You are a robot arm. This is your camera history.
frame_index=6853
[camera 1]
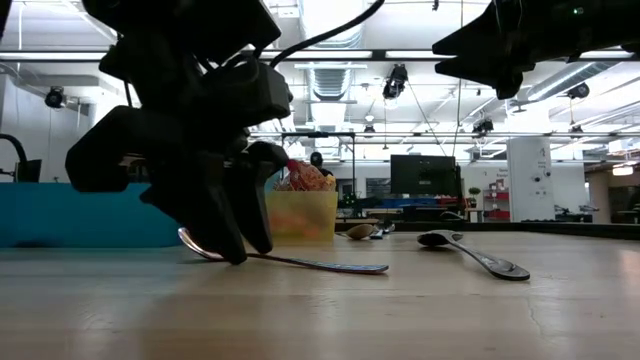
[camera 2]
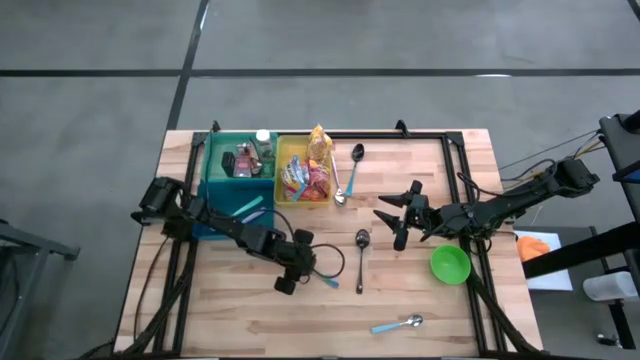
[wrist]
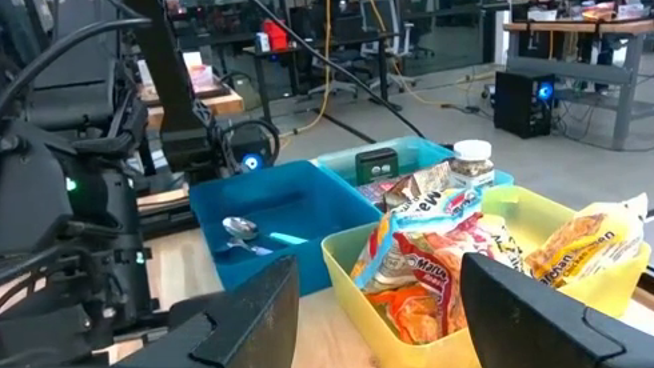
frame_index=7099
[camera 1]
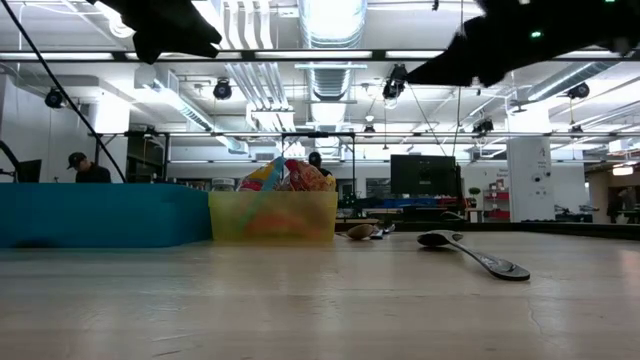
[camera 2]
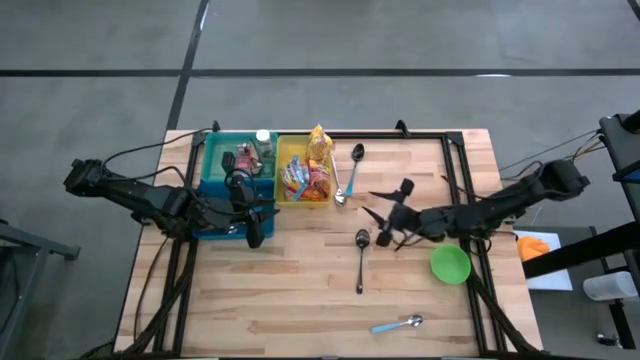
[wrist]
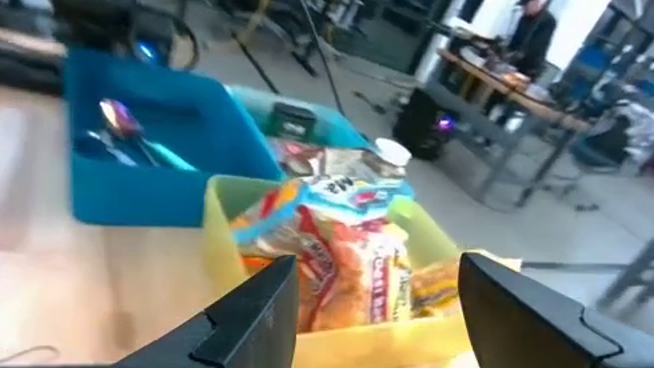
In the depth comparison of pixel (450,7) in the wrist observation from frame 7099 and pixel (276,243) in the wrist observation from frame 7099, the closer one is pixel (276,243) in the wrist observation from frame 7099.
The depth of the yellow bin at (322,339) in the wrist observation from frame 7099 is twenty-eight centimetres.
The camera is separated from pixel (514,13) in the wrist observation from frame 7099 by three hundred sixty-six centimetres.
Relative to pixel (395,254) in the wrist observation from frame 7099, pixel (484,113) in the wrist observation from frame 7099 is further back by three hundred fifteen centimetres.
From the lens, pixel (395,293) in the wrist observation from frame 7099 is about thirty-two centimetres away.
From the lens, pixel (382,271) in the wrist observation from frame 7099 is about thirty-one centimetres away.
